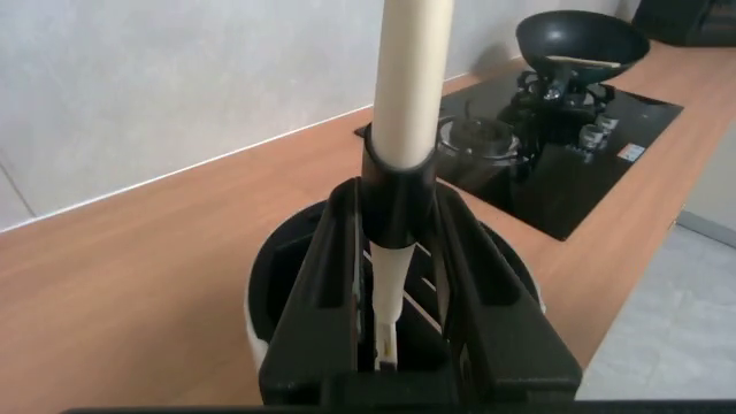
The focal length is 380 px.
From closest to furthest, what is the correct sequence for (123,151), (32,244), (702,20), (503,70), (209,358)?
(209,358)
(32,244)
(123,151)
(503,70)
(702,20)

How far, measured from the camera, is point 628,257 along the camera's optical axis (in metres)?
0.485

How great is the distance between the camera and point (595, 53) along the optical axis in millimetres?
869

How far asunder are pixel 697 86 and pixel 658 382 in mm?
916

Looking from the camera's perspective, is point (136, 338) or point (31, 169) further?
point (31, 169)

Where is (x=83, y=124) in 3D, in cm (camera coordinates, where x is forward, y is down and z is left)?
(46.8, -11.1, 35.8)

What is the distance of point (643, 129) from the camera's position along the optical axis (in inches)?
29.82

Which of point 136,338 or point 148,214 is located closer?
point 136,338

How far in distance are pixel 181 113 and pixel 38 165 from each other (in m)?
0.183

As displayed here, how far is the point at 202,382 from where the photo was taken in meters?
0.312

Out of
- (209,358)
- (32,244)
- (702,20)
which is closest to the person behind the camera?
(209,358)

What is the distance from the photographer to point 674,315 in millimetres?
1407

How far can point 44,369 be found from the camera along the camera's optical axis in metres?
0.311

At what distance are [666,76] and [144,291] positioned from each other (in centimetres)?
133.2

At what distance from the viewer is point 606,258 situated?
48.0 cm

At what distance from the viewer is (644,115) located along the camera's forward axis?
2.667ft

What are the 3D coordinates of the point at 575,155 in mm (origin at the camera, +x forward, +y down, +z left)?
(663, -101, -375)

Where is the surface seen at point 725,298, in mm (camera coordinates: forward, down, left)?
(1481, 348, -1446)

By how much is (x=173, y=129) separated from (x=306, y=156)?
203 millimetres

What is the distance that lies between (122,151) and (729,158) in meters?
1.906

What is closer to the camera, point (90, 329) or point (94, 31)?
point (90, 329)

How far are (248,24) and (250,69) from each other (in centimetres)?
6.5

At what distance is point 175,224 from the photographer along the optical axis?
467 millimetres
